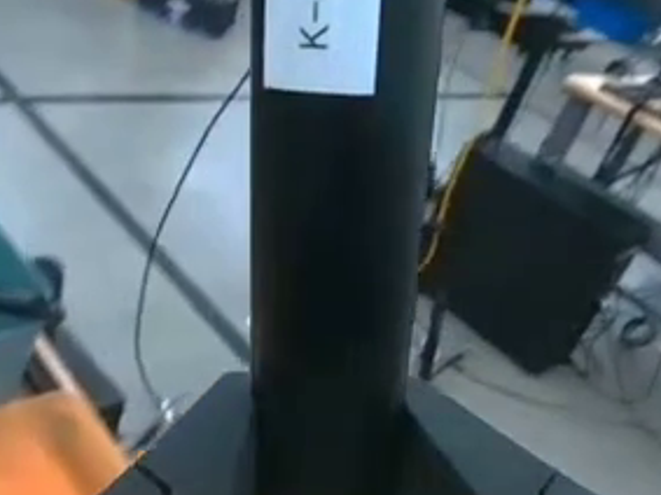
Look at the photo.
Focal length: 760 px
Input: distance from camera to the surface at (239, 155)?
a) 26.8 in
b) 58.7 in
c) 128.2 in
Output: c
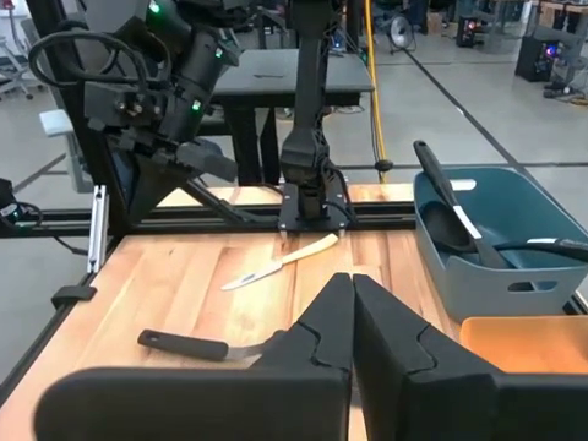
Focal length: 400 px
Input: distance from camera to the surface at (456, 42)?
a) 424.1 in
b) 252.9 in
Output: b
